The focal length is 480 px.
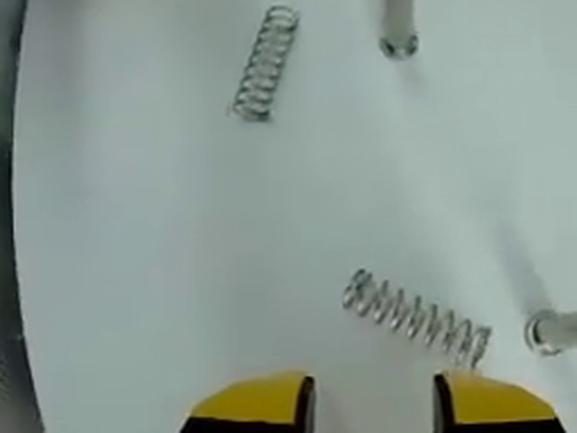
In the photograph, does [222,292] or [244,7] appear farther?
[244,7]

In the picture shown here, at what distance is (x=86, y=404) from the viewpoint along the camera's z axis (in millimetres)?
178

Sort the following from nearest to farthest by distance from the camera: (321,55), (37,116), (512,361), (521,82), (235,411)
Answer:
(235,411), (512,361), (521,82), (321,55), (37,116)

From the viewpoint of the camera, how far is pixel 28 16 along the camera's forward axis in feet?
0.856

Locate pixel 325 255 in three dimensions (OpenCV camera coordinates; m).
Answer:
(0.013, 0.014, 0.174)

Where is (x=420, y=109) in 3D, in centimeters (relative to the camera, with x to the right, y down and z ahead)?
(5.2, -4.3, 18.3)

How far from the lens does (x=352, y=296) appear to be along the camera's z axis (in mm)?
167

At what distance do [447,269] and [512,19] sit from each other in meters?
0.119

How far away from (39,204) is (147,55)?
0.090m

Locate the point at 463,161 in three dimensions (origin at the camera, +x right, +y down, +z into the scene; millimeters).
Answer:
(66, -21, 173)

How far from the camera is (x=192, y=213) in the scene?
19.1 cm

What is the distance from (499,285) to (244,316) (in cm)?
9.2

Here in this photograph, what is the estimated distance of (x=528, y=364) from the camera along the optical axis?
0.482 ft

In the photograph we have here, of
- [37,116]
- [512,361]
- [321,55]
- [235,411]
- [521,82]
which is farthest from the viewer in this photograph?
[37,116]

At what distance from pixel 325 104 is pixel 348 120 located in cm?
1.2

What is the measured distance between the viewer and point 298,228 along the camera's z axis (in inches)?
7.08

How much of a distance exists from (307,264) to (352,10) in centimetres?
11.8

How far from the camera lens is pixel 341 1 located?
8.20 inches

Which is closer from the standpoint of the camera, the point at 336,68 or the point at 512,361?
the point at 512,361

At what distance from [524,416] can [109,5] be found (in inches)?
10.69

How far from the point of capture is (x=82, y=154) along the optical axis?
21.4 centimetres

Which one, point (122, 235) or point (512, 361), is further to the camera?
point (122, 235)

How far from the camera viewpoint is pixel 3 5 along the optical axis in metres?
0.266
